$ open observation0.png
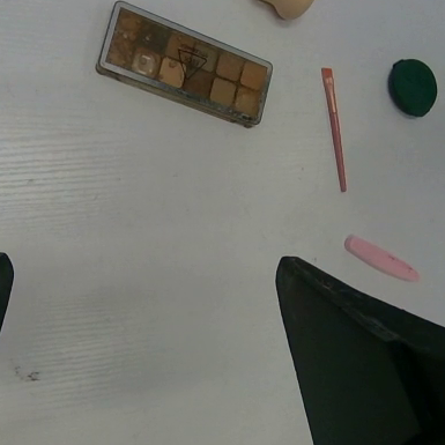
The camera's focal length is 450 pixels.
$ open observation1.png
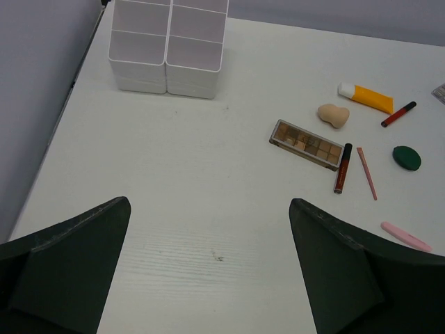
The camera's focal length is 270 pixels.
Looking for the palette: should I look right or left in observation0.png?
left
